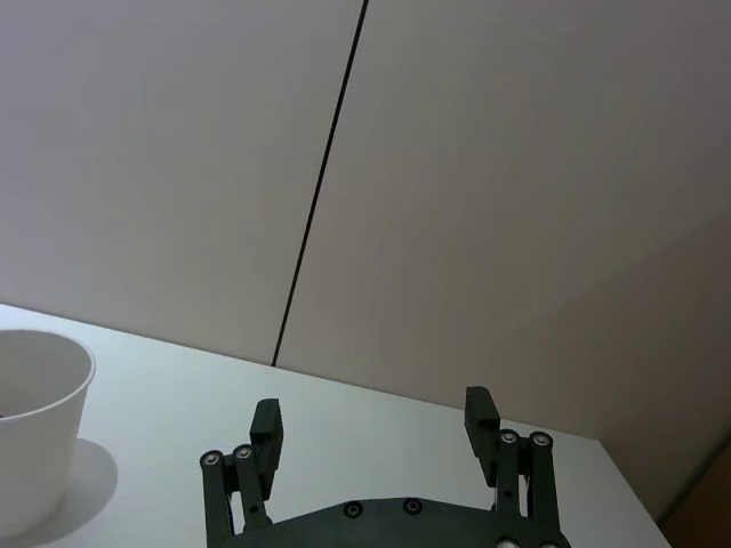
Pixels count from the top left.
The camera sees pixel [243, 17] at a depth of 0.370 m.
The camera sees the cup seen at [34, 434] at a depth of 0.245 m.
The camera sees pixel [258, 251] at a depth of 0.451 m.
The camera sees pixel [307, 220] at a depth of 0.437 m.
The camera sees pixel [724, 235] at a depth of 0.429 m.
